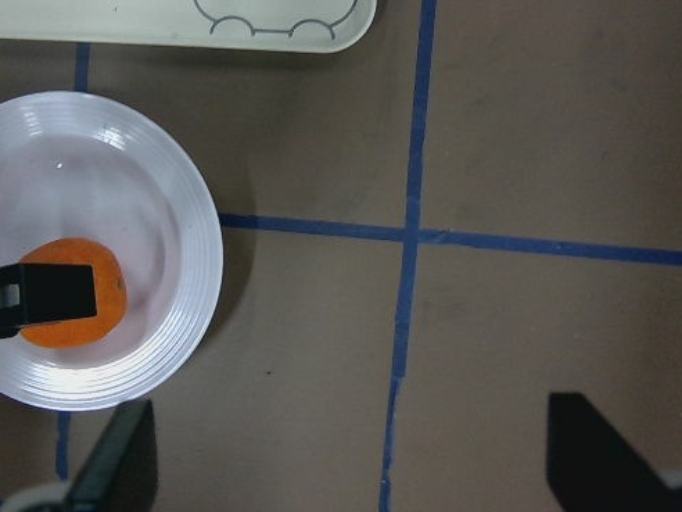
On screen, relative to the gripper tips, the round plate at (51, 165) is higher.
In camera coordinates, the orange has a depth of 424 mm.
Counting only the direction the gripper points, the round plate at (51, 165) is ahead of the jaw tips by 305 mm.
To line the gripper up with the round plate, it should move 190 mm to the left and 34 mm up.
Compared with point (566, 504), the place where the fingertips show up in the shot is higher.
